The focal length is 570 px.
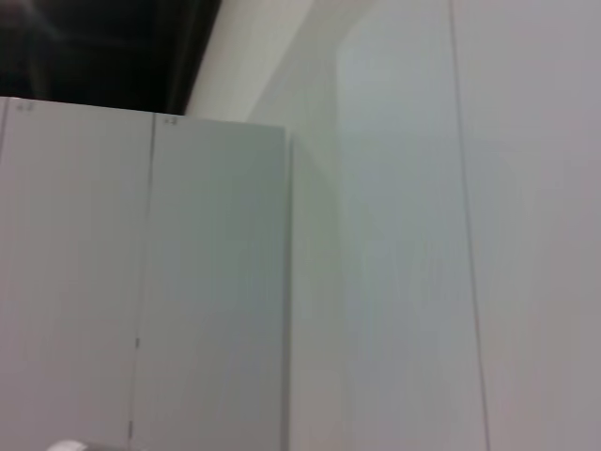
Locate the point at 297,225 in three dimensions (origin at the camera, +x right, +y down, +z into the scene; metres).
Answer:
(-0.023, -0.004, 1.332)

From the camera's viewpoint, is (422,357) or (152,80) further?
(152,80)

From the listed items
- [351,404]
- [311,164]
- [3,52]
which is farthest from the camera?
[3,52]

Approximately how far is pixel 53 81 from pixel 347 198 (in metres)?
3.280

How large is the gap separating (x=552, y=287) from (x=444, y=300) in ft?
0.613

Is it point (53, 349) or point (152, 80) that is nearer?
point (53, 349)

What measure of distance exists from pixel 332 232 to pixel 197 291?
1.236ft

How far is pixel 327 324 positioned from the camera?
3.662 ft

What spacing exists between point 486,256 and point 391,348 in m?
0.261

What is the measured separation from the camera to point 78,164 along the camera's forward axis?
128.5cm

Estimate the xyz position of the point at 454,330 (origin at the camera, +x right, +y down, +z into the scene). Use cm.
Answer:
(18.7, 13.1, 72.7)

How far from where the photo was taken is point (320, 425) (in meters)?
1.109

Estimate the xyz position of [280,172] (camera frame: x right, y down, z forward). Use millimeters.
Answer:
(-68, -139, 1429)

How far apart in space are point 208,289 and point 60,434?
0.419 meters

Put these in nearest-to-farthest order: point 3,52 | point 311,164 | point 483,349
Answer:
point 483,349
point 311,164
point 3,52

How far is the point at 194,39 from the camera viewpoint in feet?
9.651

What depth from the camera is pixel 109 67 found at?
3739 mm

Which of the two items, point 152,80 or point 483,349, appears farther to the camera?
point 152,80

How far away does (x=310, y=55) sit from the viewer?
1.324m

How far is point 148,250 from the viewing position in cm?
129.0

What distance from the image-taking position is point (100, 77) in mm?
3769

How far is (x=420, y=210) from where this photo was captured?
821 mm

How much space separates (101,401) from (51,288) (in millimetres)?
262
